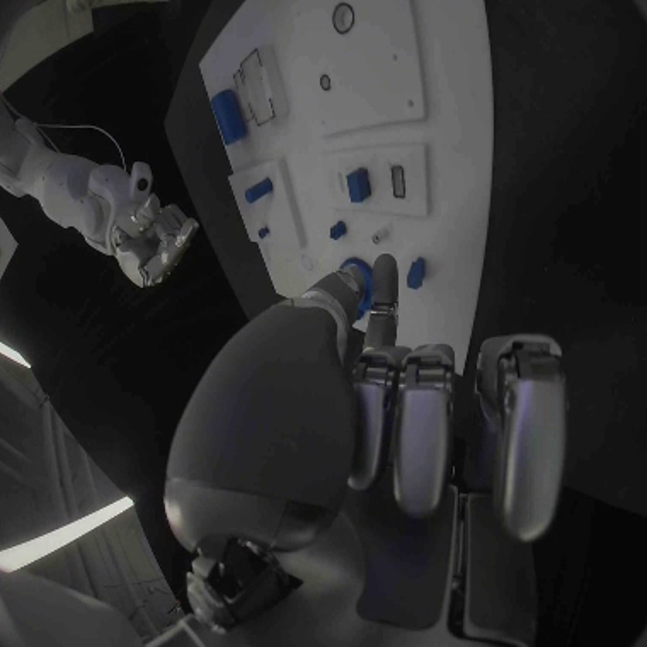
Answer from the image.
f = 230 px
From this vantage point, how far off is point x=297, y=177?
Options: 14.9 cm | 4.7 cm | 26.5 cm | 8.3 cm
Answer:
26.5 cm
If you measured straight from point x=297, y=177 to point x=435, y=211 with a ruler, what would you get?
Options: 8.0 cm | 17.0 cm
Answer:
17.0 cm
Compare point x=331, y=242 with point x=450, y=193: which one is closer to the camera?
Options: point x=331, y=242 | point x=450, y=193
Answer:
point x=450, y=193
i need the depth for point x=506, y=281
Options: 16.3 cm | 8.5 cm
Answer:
16.3 cm
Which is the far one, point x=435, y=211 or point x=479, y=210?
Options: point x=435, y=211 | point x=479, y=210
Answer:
point x=435, y=211
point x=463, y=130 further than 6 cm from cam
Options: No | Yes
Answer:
Yes
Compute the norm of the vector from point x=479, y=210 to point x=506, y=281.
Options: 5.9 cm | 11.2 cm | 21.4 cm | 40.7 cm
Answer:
5.9 cm
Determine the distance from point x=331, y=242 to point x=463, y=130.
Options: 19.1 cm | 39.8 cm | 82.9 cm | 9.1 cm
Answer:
19.1 cm
